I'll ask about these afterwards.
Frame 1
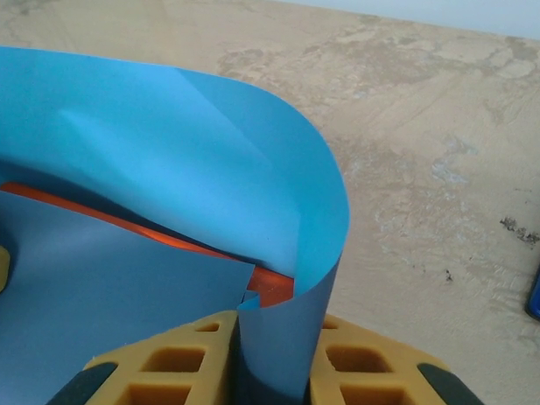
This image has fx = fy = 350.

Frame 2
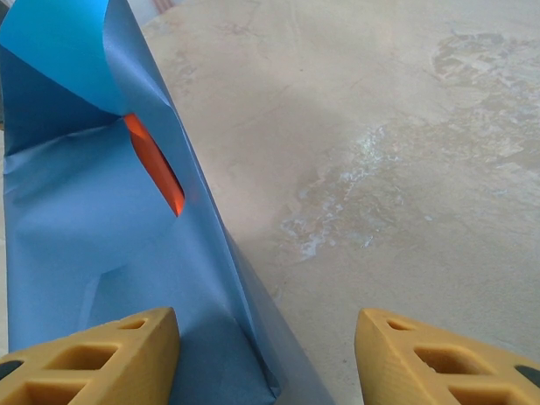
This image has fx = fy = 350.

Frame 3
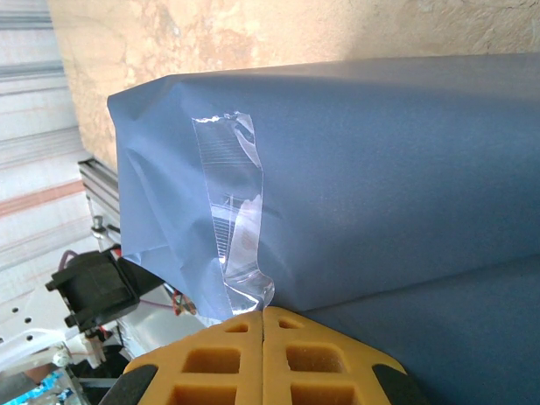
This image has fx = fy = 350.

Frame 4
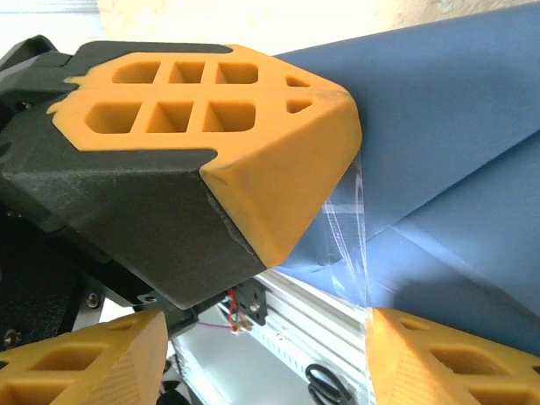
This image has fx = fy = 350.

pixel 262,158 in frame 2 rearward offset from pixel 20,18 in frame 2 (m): 0.213
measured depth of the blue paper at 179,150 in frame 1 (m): 0.103
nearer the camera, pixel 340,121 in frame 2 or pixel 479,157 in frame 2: pixel 479,157 in frame 2
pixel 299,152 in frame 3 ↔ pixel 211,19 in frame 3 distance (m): 0.255
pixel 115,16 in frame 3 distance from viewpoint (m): 0.382
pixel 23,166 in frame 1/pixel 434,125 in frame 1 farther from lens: pixel 434,125 in frame 1
